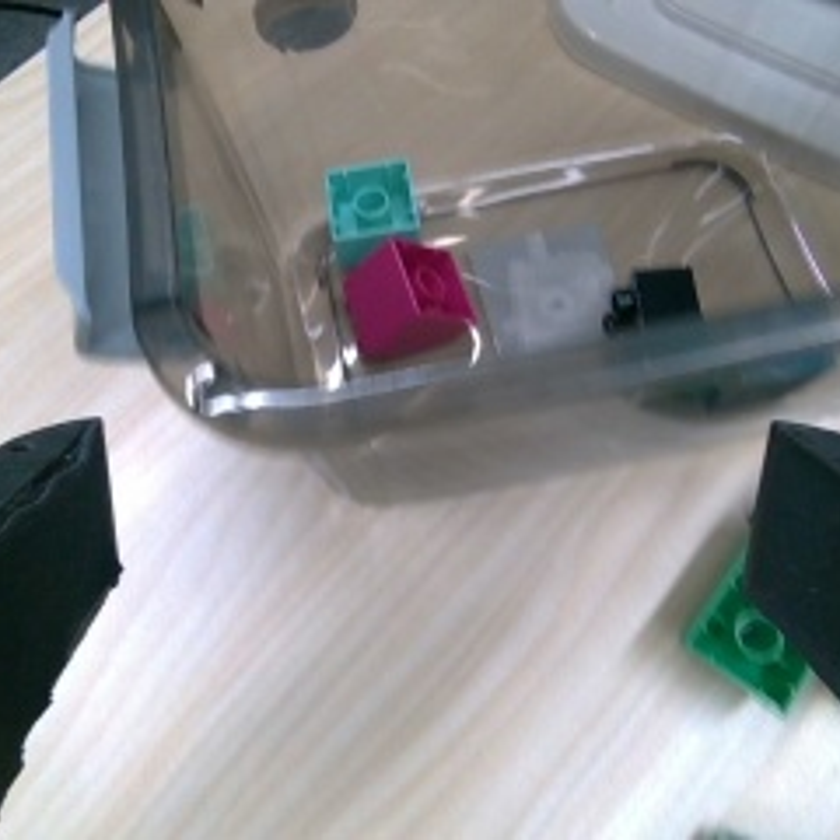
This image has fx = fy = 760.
If a cover slid in from the right edge of the image, would the green block near x=733, y=638 be hidden after or before the teal block near x=372, y=190?

before

If the arm picks up the magenta block near x=411, y=313 and sets it down on the green block near x=733, y=638, is its sideways motion in the image leftward?

no

If y counts upward from the bottom of the image, does max(y of the magenta block near x=411, y=313, y of the green block near x=733, y=638) equal the y of the magenta block near x=411, y=313?

yes

